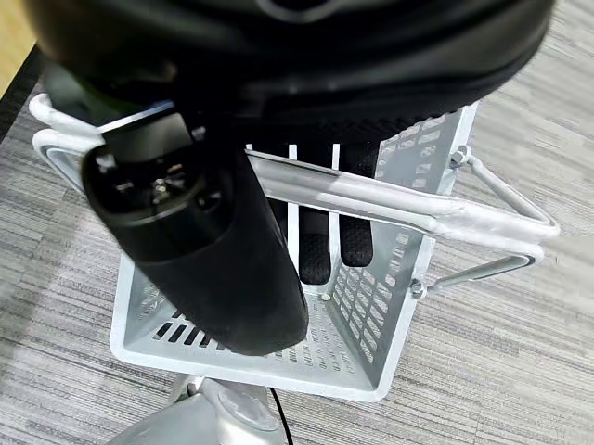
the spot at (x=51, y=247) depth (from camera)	0.56 m
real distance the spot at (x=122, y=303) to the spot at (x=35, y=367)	0.44 m
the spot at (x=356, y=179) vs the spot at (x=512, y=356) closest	The spot at (x=356, y=179)
